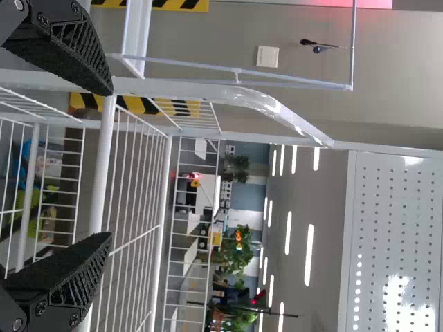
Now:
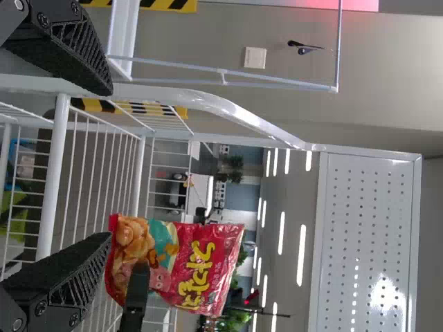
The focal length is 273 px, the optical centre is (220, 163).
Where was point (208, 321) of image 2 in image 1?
[214, 321]
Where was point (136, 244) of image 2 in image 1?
moved
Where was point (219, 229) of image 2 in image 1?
moved
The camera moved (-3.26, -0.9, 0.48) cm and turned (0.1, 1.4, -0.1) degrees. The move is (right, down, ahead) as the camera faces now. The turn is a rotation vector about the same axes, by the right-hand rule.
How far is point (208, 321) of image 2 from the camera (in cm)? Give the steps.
In image 1: (214, 321)
Lens distortion: small
Without the rotation = (214, 321) rotated by (-0.1, -1.4, 0.1) degrees = (207, 322)
Shift in x = 207 - 208 = -1 px, too small to triangulate
Estimated depth ≈ 765.1 cm
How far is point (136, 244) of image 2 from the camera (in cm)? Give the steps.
In image 1: it moved, so can't triangulate
Estimated depth ≈ 41.8 cm
